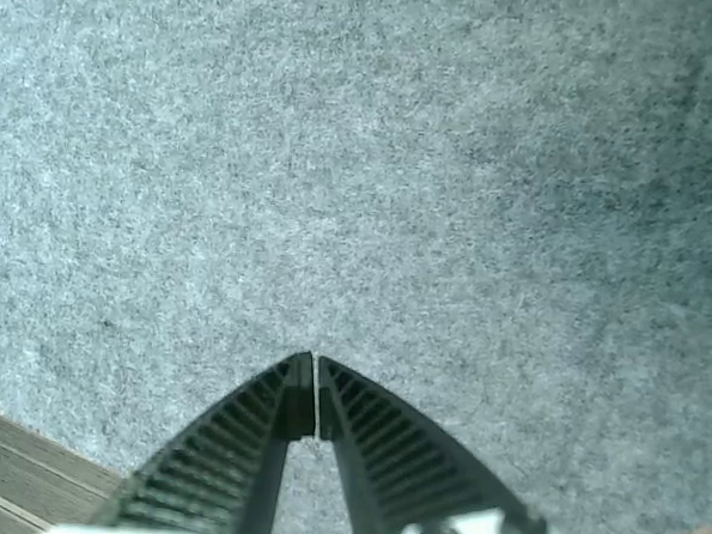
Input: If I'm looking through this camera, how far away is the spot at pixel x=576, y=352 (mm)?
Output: 208 millimetres
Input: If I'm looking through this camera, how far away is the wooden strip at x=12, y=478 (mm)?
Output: 1299 millimetres
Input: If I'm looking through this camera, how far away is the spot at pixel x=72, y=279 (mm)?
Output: 275 millimetres
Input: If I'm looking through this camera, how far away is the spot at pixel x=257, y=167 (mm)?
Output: 237 millimetres
